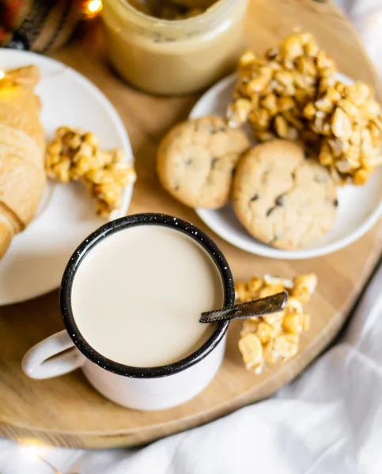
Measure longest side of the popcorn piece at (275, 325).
approximately 5.7 centimeters
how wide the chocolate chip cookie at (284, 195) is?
approximately 6.1 centimeters
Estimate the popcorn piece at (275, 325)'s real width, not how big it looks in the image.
approximately 4.0 centimeters
